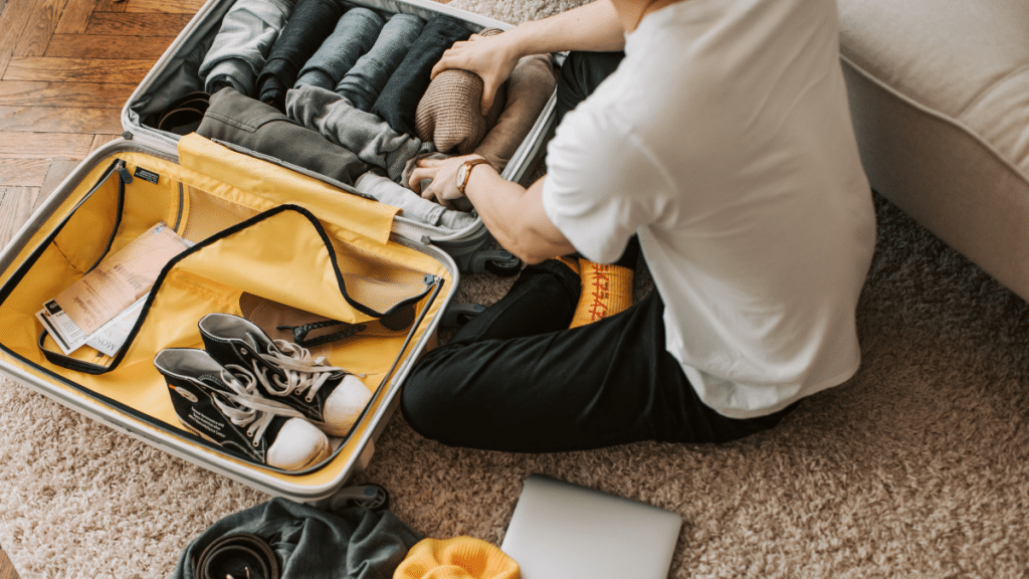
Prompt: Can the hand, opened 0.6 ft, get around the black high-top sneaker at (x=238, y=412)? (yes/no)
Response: yes

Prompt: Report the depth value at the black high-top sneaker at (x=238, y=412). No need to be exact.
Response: 4 ft

